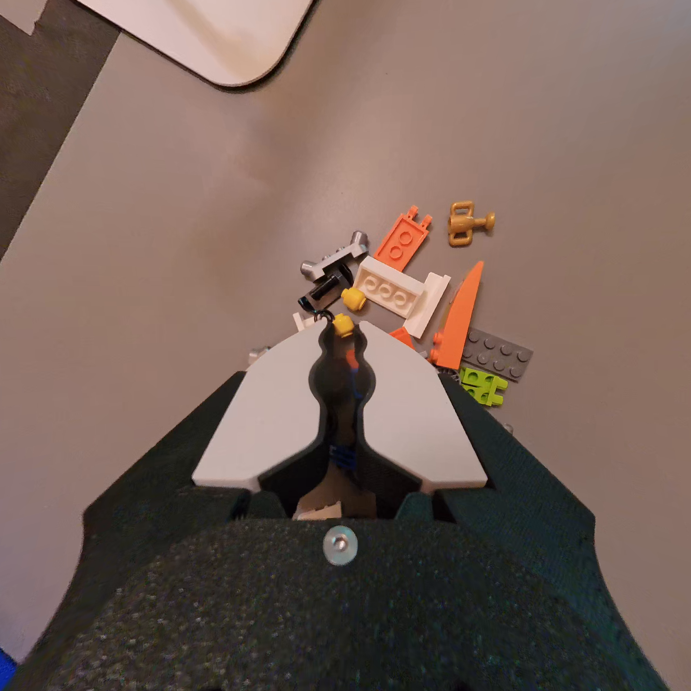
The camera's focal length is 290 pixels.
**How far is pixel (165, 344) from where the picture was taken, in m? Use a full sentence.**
Looking through the camera, pixel (165, 344) is about 0.165 meters away.

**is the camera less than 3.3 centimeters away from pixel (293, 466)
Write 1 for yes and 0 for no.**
0

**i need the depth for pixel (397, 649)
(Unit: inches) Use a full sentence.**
Measured from the camera, pixel (397, 649) is 1.5 inches away.

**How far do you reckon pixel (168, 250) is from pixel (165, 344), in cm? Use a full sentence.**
Pixel (168, 250) and pixel (165, 344) are 5.3 centimeters apart.

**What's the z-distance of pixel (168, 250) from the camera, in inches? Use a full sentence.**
Pixel (168, 250) is at a depth of 6.4 inches.

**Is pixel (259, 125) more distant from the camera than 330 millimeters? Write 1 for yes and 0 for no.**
0

